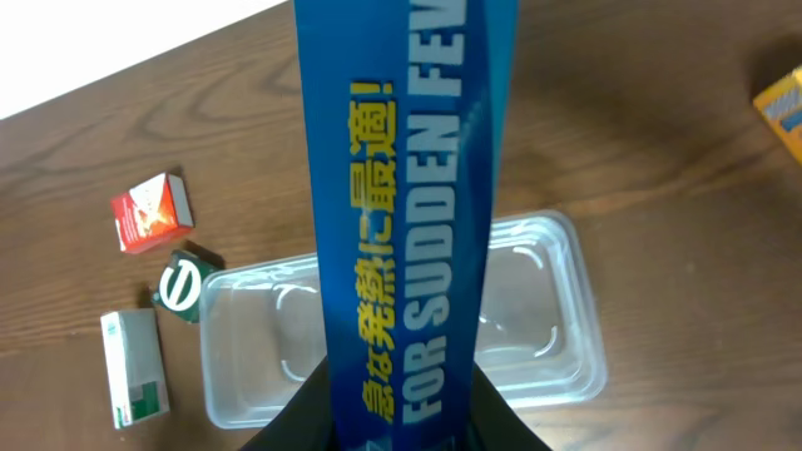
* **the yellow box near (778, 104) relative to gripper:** Right: 306mm, up: 24mm, forward: 266mm
